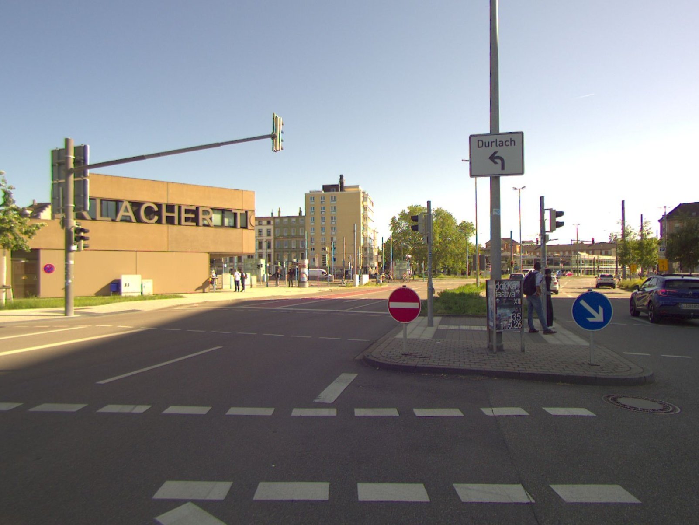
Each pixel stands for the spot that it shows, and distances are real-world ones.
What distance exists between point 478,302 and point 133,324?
41.4ft

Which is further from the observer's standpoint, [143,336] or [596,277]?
[596,277]

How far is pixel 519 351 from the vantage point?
7454 mm

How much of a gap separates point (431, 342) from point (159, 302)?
15.3 m

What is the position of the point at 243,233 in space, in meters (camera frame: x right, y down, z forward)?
(-8.17, -2.13, 33.05)

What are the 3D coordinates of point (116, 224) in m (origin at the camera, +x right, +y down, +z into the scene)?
(-15.16, -2.38, 28.08)

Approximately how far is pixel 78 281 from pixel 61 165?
13.6 metres

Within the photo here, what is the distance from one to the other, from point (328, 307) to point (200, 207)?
18.2 meters

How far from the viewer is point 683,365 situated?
7.09 meters

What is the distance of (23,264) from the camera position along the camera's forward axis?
83.5 feet

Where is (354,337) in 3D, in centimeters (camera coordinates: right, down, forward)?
(10, 161, 956)

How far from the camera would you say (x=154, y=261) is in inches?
1157

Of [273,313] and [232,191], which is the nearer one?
[273,313]

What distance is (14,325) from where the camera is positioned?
11199 millimetres

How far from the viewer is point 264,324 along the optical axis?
11512mm

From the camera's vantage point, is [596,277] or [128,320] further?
[596,277]

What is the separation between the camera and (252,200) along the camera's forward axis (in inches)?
1324

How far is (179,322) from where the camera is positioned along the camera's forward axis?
1181 cm

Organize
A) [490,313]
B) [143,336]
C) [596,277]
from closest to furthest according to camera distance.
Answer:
[490,313] → [143,336] → [596,277]

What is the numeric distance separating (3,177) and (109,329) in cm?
1413

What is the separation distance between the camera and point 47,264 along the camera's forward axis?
25.9m

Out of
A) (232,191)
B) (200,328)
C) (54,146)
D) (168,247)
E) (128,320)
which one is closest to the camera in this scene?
(200,328)

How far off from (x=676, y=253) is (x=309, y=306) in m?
25.7
